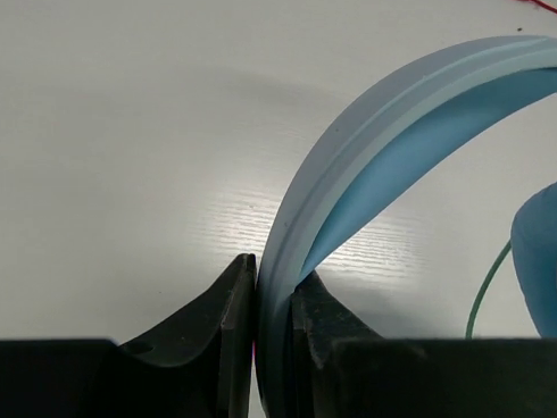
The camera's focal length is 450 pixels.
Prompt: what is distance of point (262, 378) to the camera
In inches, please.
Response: Measured from the camera, point (262, 378) is 4.7 inches away.

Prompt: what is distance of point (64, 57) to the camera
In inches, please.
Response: Measured from the camera, point (64, 57) is 11.3 inches away.

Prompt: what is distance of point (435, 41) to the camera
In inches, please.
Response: Measured from the camera, point (435, 41) is 15.0 inches away.

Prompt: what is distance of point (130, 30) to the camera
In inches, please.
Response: Measured from the camera, point (130, 30) is 12.0 inches away.

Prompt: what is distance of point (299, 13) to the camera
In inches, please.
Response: Measured from the camera, point (299, 13) is 13.8 inches away.

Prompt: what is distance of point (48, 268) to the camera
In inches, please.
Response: Measured from the camera, point (48, 268) is 9.6 inches away.

